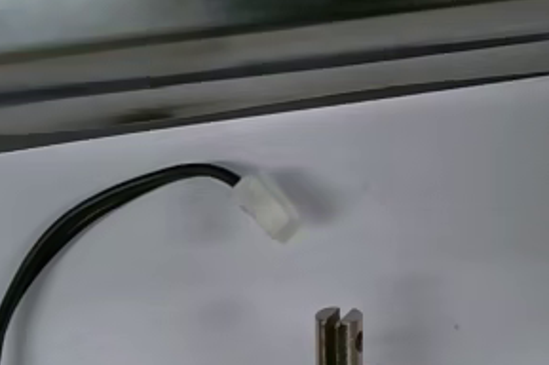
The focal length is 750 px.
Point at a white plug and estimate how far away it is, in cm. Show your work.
Location: (259, 198)
Opposite edges: (243, 179), (294, 230)
Size in pixels = sqrt((294 - 243)**2 + (230 - 179)**2) = 72 px
Real size ~ 1.0 cm
Depth = focal length * real size / size in pixels = 750 * 1.0 / 72 = 10.4 cm
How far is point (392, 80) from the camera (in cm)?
10.2
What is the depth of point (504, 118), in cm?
10.5
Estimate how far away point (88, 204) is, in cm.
10.3
